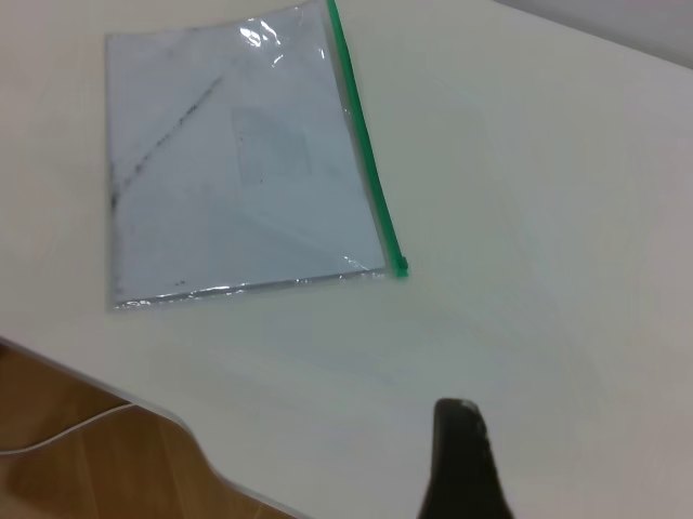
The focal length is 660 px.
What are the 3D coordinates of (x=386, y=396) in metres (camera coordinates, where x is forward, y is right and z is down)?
(0.484, 0.033, 0.097)

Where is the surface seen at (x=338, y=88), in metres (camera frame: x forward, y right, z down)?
(0.648, -0.002, -0.174)

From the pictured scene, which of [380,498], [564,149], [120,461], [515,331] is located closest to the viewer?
[380,498]

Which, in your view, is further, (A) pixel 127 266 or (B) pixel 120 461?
(B) pixel 120 461

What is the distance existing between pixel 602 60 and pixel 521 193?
0.217 metres

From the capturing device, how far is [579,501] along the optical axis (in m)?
0.453

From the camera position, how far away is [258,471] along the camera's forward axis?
1.479 feet

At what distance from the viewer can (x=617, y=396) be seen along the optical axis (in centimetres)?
49.6

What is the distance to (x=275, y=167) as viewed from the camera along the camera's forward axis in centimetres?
59.0

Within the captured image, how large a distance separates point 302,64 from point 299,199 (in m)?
0.170

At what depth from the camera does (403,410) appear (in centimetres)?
47.9

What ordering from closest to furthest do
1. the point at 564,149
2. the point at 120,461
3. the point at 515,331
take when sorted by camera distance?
the point at 515,331, the point at 564,149, the point at 120,461

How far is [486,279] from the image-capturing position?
543 mm

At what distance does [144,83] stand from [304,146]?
16.8 centimetres

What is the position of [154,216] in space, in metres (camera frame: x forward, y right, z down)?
(0.552, -0.156, -0.040)

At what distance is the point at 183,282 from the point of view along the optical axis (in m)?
0.522

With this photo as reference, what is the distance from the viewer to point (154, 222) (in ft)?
1.802

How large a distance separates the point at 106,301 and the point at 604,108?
501mm

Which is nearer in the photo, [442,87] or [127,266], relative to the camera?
[127,266]

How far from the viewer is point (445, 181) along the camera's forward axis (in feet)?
1.952

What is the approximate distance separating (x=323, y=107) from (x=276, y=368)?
0.270 m

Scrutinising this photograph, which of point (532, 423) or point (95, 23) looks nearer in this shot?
point (532, 423)

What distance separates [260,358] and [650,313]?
31.4 centimetres
